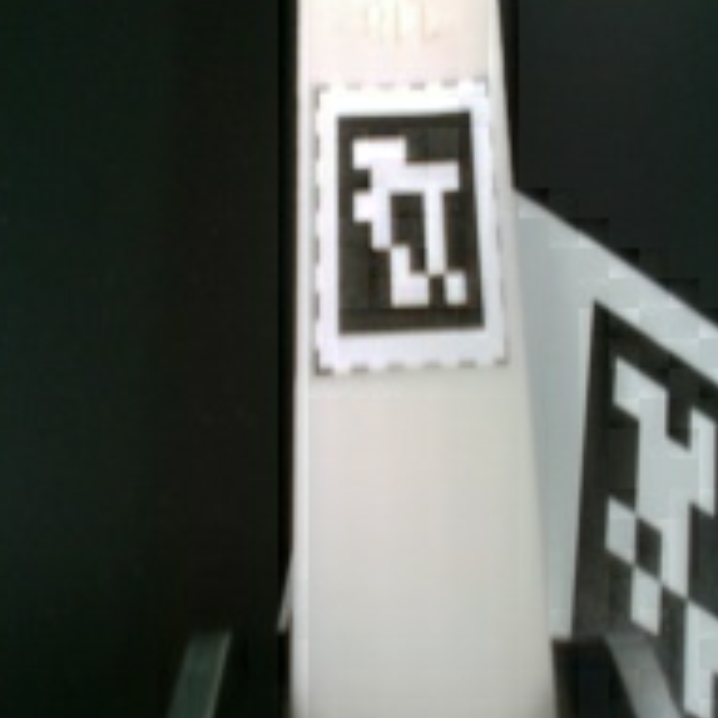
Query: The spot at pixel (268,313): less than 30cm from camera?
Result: yes
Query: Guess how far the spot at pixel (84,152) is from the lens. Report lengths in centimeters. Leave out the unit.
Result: 11.0
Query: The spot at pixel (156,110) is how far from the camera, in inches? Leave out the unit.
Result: 4.5
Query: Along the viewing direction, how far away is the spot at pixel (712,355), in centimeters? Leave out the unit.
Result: 13.2
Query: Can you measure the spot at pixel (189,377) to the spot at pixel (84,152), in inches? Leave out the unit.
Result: 1.2
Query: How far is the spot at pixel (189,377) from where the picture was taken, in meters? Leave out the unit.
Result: 0.105
